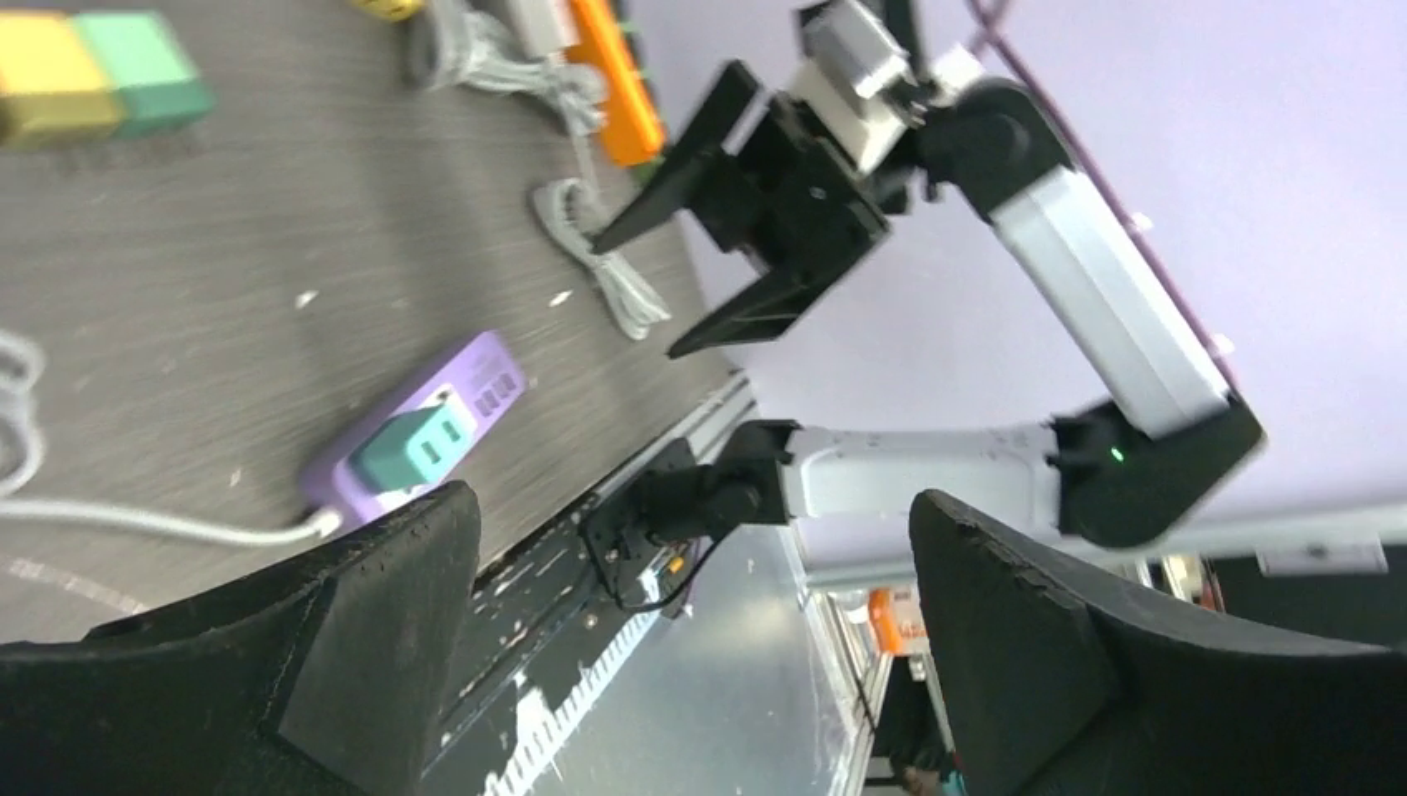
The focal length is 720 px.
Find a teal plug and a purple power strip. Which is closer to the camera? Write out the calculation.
Teal plug: pixel (412, 451), depth ≈ 34.1 cm
Purple power strip: pixel (472, 380), depth ≈ 44.6 cm
Comparison: 34.1 < 44.6
Answer: teal plug
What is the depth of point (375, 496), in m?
0.37
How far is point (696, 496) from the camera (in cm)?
59.5
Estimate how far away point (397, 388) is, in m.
0.42
